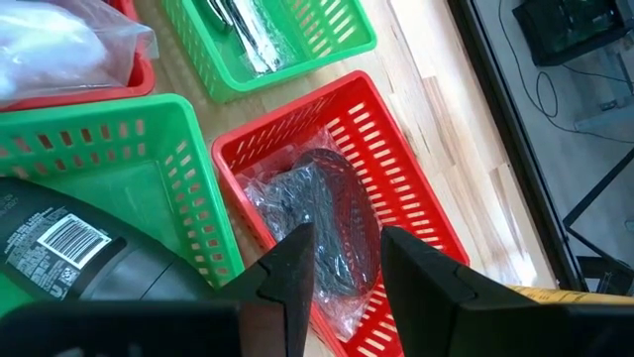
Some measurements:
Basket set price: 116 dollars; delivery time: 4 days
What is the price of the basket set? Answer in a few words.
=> 116 dollars
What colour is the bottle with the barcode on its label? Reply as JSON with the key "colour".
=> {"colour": "black"}
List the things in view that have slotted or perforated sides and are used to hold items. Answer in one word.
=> Baskets
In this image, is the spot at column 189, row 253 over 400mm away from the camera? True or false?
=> False.
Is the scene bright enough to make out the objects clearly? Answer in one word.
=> Yes
